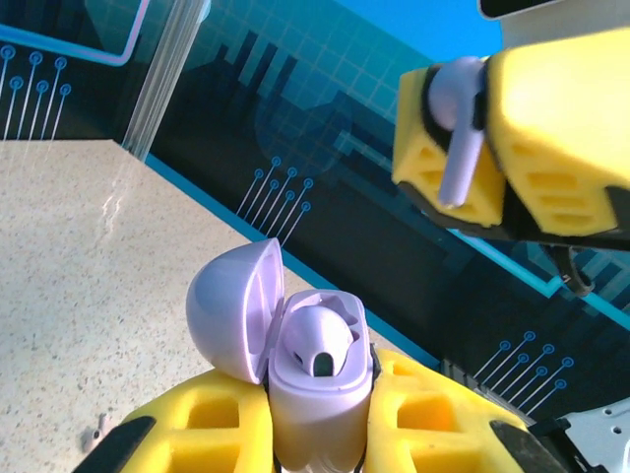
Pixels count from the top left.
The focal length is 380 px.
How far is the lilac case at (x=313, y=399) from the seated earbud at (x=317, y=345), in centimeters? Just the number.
1
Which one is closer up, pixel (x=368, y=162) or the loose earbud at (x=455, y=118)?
loose earbud at (x=455, y=118)
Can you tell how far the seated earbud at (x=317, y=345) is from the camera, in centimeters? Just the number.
7
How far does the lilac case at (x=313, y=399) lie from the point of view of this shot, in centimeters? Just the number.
7
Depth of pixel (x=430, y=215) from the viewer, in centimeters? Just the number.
14
